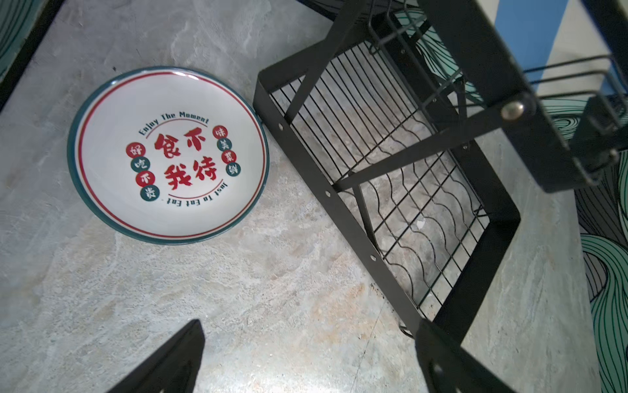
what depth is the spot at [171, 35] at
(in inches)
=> 11.6
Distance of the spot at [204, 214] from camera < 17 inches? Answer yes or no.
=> yes
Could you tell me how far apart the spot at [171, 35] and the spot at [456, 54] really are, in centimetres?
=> 34.8
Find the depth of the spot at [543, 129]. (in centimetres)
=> 10.3
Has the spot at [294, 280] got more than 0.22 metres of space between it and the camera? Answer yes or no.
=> yes
